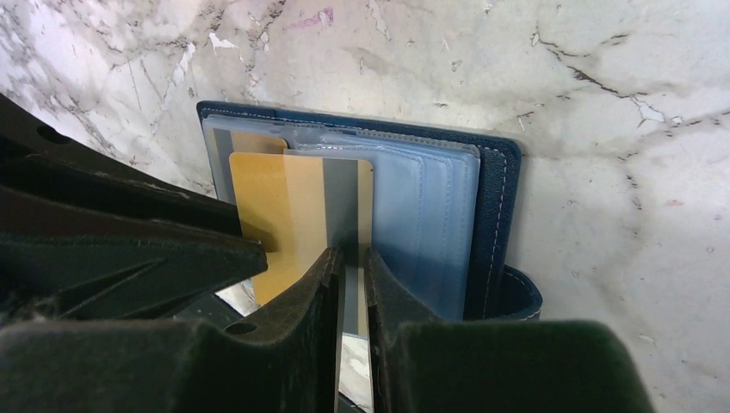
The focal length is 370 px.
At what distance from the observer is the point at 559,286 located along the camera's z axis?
115 millimetres

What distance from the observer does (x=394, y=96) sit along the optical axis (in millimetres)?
126

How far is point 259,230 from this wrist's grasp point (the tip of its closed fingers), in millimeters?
40

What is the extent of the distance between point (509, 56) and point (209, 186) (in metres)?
0.180

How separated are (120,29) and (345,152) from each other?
18.3cm

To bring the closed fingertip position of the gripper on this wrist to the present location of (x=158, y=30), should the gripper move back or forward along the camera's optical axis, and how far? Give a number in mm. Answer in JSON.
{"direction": "forward", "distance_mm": 45}

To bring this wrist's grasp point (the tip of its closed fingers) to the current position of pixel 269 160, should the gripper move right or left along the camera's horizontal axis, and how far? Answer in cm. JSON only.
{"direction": "left", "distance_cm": 3.0}

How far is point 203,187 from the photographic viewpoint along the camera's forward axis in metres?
0.225

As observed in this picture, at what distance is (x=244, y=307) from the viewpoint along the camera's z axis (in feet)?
0.827

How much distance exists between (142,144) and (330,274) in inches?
8.39

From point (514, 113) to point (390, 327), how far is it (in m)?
0.070

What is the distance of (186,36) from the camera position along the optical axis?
18.2 centimetres

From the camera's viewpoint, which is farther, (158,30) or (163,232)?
(158,30)

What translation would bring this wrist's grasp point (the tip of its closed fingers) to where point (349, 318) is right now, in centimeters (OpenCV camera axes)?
(-0.2, 2.9, 1.3)

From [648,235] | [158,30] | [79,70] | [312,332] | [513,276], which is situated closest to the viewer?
[312,332]

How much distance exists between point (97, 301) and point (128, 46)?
0.163 m

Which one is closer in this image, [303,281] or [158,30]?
[303,281]

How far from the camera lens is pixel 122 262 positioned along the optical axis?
12.2cm

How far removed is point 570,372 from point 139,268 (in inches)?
5.32

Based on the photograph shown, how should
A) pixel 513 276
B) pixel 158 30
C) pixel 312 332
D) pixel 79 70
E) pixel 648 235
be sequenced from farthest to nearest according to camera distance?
pixel 79 70
pixel 158 30
pixel 513 276
pixel 648 235
pixel 312 332

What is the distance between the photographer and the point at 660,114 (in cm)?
8.6

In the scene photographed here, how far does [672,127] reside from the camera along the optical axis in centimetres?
8.5

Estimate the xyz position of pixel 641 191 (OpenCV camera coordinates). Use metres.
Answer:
(0.069, -0.004, 0.093)

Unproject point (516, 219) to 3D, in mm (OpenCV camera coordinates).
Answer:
(46, 3, 115)

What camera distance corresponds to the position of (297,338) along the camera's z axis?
6.3 cm

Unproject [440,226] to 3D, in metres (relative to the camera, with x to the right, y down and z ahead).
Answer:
(0.024, 0.006, 0.121)
